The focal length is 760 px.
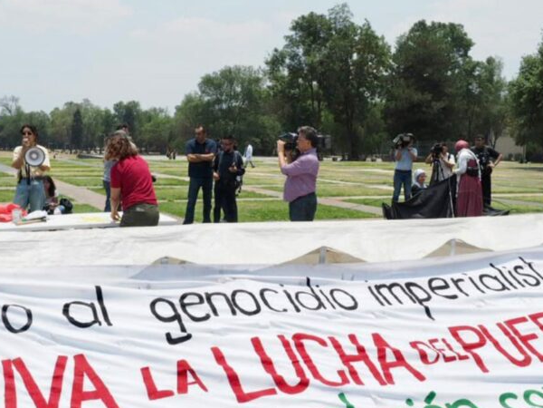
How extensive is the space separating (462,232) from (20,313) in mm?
3191

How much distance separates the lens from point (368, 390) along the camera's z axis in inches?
149

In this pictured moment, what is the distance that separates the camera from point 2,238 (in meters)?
4.53

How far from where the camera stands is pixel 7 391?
11.1ft

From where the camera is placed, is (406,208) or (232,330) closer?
(232,330)

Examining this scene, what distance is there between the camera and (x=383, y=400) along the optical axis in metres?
3.75

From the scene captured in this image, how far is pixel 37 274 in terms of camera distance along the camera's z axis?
4052 millimetres

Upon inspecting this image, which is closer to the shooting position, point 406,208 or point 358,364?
point 358,364

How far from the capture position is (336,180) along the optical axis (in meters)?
31.0

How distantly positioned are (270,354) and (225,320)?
328mm

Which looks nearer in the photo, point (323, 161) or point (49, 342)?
point (49, 342)

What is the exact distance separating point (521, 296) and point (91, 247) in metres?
2.75

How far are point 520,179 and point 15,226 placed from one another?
3117 cm

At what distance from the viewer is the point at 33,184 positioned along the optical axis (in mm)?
10142

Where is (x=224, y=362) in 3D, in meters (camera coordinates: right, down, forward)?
(-0.23, 0.79, 3.80)

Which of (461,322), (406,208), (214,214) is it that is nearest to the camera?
(461,322)

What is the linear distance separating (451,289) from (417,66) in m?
76.0

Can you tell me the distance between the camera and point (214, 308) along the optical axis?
415cm

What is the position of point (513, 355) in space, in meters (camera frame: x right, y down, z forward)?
(1.37, 0.86, 4.27)

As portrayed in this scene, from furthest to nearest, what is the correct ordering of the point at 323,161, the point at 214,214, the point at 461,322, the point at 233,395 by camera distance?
the point at 323,161 > the point at 214,214 > the point at 461,322 > the point at 233,395

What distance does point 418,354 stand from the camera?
4118 millimetres

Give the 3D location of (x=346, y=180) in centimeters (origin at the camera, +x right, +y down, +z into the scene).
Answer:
(307, -95, 3106)

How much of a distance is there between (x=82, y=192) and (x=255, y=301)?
19.3m
